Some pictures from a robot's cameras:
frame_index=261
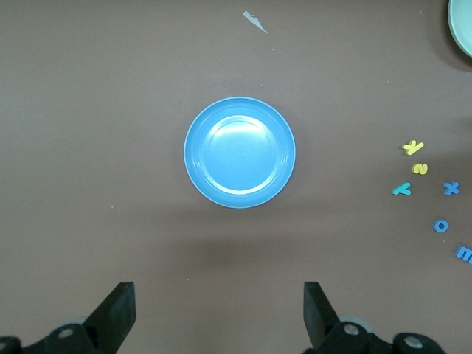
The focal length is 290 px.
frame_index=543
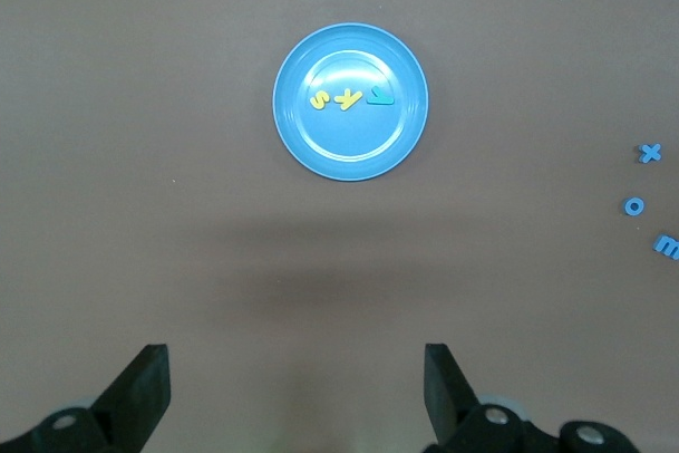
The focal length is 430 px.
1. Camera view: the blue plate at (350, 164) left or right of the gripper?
Right.
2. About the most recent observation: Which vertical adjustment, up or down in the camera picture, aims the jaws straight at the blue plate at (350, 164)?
Up.
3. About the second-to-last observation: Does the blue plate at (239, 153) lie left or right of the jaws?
Right.
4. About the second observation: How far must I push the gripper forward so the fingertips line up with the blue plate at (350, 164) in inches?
16.4 inches.
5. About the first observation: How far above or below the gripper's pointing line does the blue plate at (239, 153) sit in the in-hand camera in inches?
Up by 3.1 inches.
